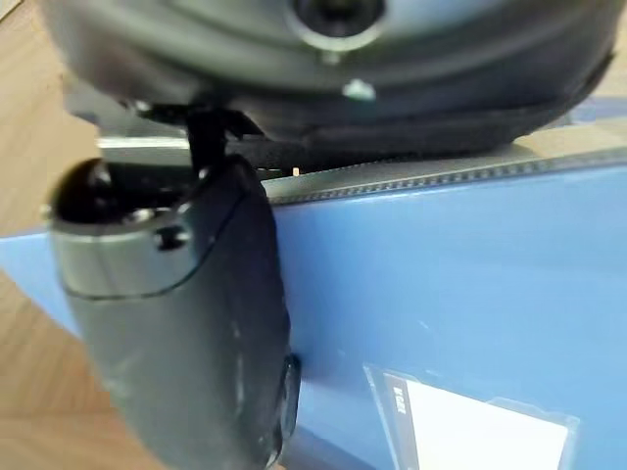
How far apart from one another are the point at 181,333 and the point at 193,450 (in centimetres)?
3.3

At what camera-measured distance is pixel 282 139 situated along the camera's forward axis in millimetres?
62

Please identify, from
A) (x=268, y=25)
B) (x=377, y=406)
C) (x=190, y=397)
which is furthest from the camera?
(x=377, y=406)

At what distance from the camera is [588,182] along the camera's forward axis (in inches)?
1.86

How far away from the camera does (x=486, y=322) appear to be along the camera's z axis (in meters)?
0.067

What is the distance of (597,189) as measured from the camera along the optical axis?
47 mm

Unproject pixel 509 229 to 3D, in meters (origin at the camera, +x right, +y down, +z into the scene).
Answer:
(0.036, -0.002, 0.056)

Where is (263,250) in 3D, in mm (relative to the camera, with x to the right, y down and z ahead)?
(-13, 2, 70)

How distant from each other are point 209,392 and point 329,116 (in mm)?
59

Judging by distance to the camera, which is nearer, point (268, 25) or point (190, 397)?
point (268, 25)

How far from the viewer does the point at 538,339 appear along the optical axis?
6.5 cm

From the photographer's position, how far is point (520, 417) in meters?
0.080

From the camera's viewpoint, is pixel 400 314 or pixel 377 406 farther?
pixel 377 406

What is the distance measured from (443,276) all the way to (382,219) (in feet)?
0.061

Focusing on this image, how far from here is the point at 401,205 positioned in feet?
0.197

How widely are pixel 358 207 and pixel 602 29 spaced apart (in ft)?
0.153

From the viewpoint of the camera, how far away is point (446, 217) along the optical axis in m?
0.058
